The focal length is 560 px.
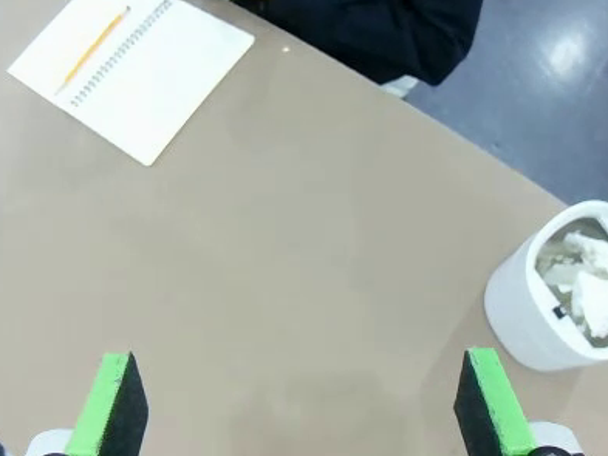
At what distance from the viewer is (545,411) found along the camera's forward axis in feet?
1.729

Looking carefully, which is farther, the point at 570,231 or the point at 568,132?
the point at 568,132

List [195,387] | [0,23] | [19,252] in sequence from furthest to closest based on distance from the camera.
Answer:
[0,23]
[19,252]
[195,387]

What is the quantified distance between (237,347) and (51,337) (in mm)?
210

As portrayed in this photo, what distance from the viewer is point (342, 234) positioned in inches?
23.47

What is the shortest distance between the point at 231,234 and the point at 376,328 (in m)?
0.183

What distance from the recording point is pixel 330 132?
635 millimetres

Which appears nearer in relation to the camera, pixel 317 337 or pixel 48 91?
pixel 317 337

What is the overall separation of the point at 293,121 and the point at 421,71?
0.186m

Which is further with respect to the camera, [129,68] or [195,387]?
[129,68]

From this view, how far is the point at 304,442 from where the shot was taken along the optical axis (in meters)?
0.529

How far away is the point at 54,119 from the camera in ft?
2.143

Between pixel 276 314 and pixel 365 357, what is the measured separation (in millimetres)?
101

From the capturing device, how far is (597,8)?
5.872 feet

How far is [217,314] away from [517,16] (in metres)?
1.680

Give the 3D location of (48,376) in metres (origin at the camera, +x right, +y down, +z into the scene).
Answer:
(-0.279, 0.159, 0.555)

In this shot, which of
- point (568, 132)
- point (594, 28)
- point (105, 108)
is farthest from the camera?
point (594, 28)

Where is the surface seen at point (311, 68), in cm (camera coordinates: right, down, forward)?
(0.8, -19.3, 66.4)

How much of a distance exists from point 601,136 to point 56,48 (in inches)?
62.93

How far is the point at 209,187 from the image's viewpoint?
0.617m

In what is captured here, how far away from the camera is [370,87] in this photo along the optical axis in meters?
0.652

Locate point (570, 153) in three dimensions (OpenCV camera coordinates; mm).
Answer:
(824, -234, 1605)

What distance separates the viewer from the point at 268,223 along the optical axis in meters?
0.602
